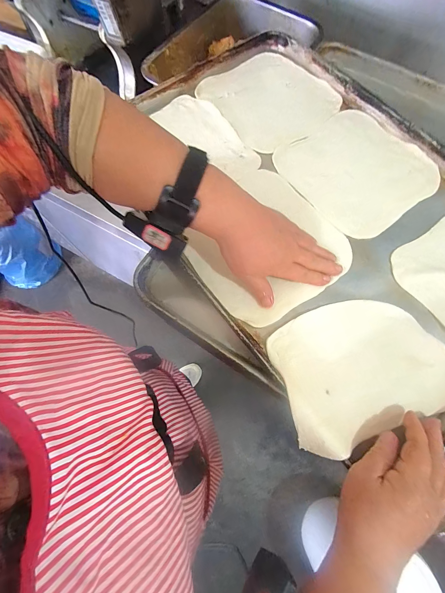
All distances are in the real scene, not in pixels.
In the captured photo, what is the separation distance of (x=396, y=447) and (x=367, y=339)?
116 mm

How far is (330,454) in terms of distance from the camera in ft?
0.86

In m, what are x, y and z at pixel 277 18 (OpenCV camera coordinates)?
(0.128, -0.644, 0.617)

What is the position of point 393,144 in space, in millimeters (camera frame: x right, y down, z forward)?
(263, -235, 411)

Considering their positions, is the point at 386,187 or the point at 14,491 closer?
the point at 14,491

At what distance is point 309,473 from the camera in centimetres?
113.4

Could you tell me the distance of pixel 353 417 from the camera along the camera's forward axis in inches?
11.33

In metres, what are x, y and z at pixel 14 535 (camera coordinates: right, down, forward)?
(-0.104, 0.120, 0.134)

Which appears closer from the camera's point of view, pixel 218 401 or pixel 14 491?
pixel 14 491

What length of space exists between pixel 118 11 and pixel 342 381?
2.378ft

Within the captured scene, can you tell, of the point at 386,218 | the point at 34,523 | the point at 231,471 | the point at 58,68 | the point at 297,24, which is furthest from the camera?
the point at 231,471

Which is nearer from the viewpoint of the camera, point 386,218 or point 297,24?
point 386,218

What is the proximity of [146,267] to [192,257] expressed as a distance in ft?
0.21

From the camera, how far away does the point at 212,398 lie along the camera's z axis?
1.22 meters

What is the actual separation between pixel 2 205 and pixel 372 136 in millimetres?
493

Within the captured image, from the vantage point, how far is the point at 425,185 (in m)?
0.39

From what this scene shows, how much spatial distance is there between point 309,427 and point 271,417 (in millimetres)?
963

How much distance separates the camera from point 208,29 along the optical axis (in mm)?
611

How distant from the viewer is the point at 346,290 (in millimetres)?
342

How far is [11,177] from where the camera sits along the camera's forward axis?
193 millimetres

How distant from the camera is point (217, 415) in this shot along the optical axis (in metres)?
1.19

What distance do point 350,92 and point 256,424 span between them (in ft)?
3.73

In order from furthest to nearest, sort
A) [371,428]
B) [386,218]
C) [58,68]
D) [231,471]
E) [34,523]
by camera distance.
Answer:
[231,471], [386,218], [371,428], [58,68], [34,523]
